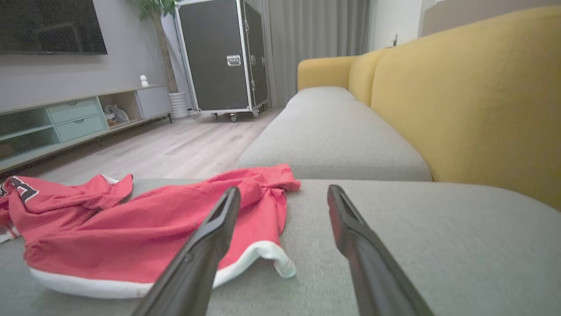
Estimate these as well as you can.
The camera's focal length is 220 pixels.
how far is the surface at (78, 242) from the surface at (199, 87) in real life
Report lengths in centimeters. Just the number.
276

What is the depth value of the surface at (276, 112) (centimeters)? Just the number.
315

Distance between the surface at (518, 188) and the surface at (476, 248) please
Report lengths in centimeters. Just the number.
39

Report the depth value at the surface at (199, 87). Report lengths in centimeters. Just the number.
260

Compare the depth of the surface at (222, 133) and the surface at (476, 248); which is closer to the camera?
surface at (476, 248)

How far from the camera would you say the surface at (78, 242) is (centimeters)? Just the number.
21

